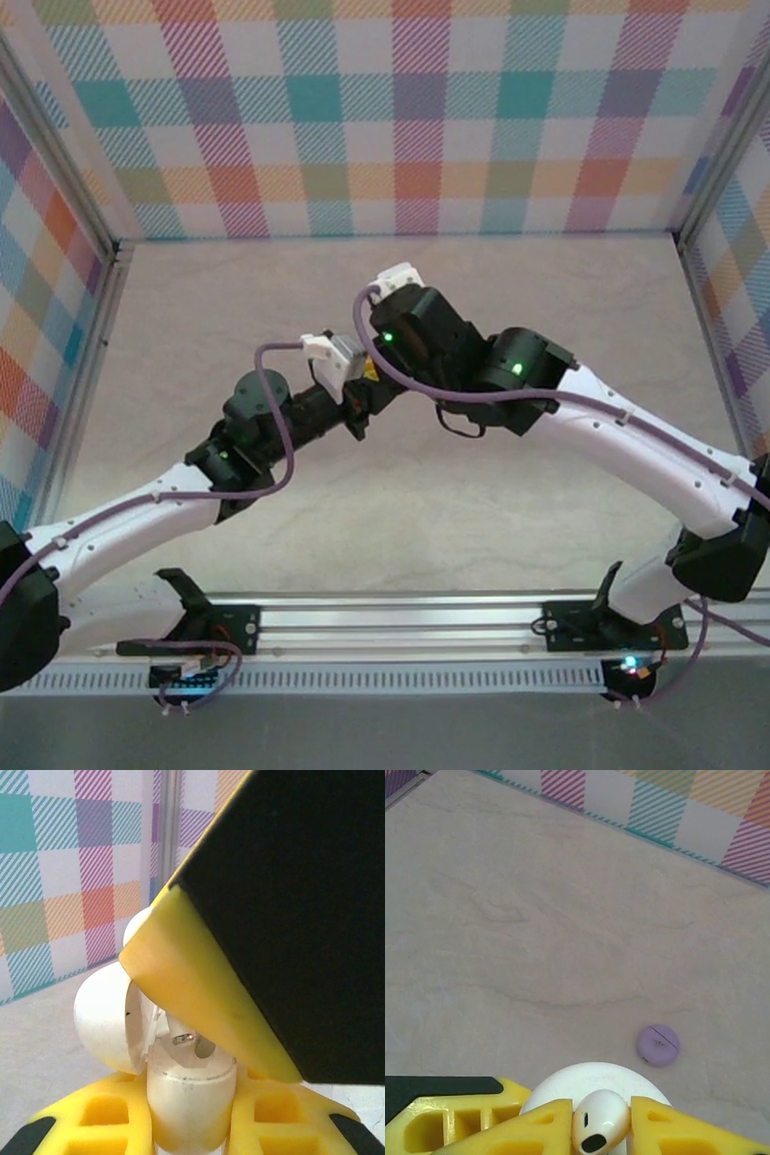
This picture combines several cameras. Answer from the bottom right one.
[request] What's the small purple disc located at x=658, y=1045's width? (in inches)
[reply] 2.0 in
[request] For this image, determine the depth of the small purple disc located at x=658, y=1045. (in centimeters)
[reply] 41.7 cm
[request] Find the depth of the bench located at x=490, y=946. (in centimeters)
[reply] 48.7 cm
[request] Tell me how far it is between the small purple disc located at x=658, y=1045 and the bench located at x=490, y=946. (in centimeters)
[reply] 25.9 cm
